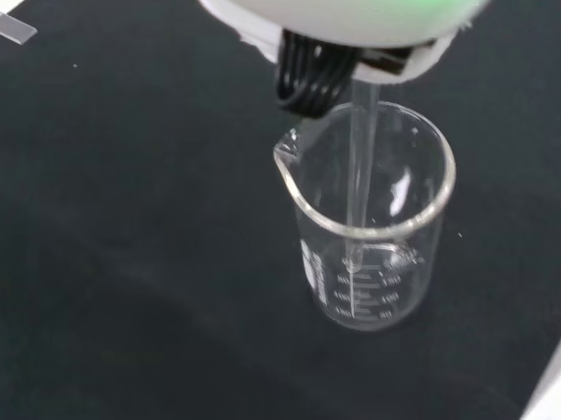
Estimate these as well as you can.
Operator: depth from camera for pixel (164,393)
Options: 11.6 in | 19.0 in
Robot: 11.6 in
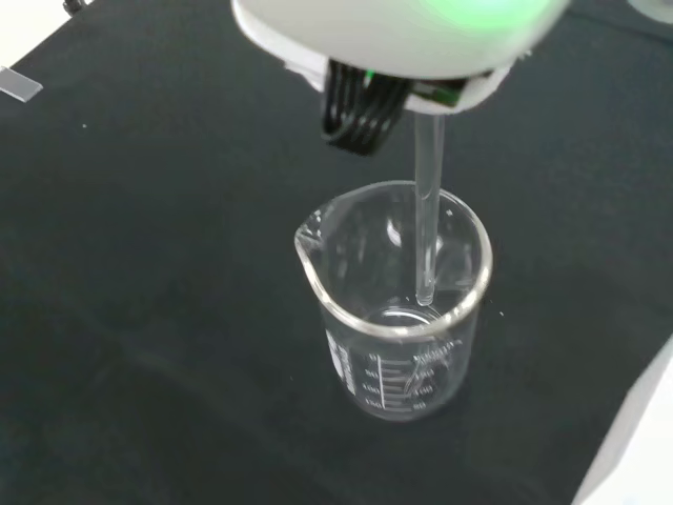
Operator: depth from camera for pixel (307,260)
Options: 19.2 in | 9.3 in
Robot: 9.3 in
